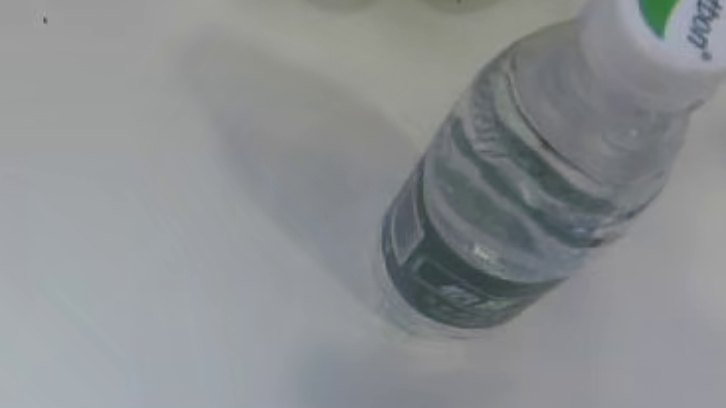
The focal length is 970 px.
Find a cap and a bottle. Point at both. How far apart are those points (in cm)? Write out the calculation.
Cap: at (677, 18), depth ≈ 19.4 cm
Bottle: at (562, 137), depth ≈ 22.9 cm
Difference in the image plane ≈ 2.0 cm
Depth difference = 22.9 - 19.4 = 3.5 cm
Total distance = √(difference in the image plane² + depth difference²) = √(2.0² + 3.5²) = 4.0 cm
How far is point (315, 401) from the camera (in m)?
0.345
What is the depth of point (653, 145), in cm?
22.5
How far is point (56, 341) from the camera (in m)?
0.339
